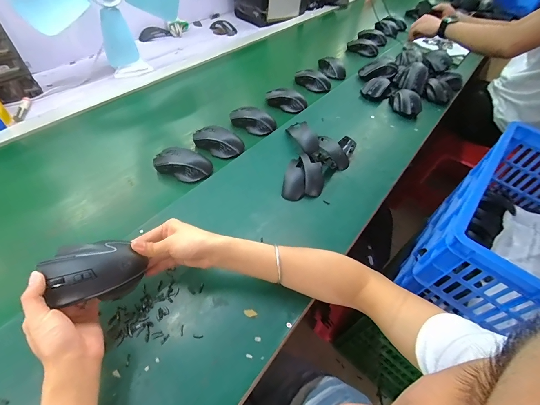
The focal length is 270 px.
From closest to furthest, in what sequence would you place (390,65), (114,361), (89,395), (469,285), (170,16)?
(89,395) < (114,361) < (469,285) < (170,16) < (390,65)

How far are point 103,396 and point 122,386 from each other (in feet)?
0.070

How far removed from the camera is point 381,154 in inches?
25.99

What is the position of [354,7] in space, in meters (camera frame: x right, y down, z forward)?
(0.522, -1.203, 1.665)

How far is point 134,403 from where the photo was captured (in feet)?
1.046

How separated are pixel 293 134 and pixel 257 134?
93mm

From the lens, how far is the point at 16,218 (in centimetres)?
70.9

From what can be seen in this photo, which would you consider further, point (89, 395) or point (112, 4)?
point (112, 4)

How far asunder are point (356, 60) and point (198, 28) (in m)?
0.663

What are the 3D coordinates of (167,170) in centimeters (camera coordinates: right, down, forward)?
(-20.9, -6.4, 54.7)

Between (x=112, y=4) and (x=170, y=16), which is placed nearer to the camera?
(x=112, y=4)

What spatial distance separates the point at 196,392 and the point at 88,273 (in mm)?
195

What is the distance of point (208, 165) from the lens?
1.834 feet

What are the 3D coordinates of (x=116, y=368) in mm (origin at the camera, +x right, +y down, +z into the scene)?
(-191, 208, 336)

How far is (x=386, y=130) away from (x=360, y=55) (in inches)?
20.71

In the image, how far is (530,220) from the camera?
0.649 meters

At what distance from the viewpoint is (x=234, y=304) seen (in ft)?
1.299

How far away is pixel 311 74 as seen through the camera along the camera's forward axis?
831 mm

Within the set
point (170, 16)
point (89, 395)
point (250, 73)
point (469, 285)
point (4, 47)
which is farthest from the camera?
point (250, 73)

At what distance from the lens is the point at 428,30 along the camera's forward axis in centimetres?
102.1

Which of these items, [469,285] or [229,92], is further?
[229,92]

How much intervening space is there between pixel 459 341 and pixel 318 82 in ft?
2.505

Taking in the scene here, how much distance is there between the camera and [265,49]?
117.6cm
